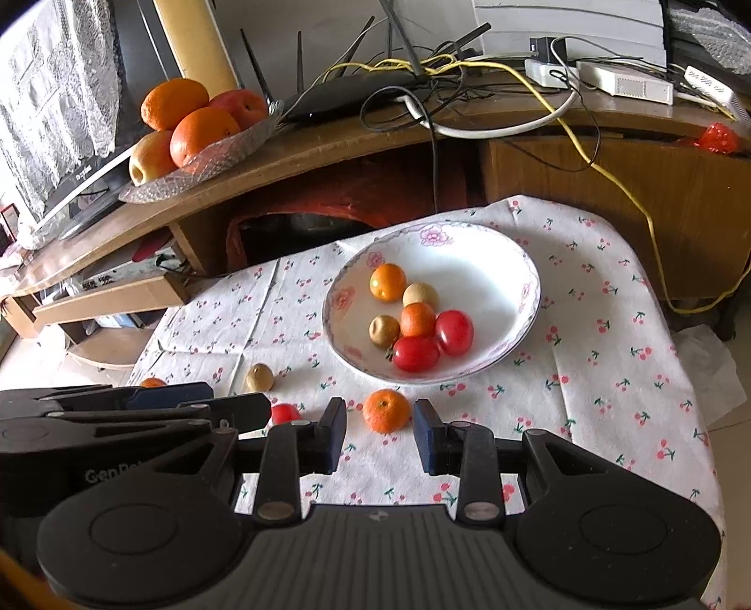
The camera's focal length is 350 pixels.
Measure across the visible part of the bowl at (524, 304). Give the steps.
True size ≈ 18.0 cm
Edge pixels: (328, 341), (534, 264)
Size in the image = sqrt((534 - 328)^2 + (341 - 264)^2) = 220 px
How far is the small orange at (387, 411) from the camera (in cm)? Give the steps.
True size ≈ 3.1 cm
Edge pixels: (380, 390), (394, 432)
Size in the image = sqrt((394 - 380)^2 + (432 - 390)^2) = 44 px
Distance = focal length * true size / size in the image = 350 * 3.1 / 44 = 24.7 cm
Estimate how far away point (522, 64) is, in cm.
43.7
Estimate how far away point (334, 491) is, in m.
0.227
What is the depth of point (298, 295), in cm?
37.8
